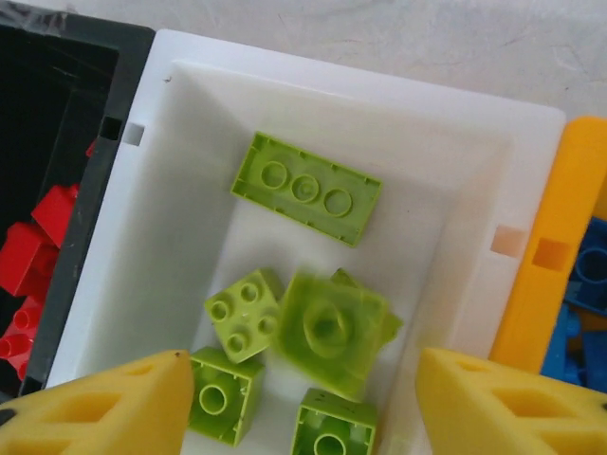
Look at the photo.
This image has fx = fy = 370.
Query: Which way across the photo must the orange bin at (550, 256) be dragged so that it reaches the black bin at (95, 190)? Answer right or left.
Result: Left.
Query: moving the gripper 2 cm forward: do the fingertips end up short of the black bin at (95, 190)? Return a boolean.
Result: True
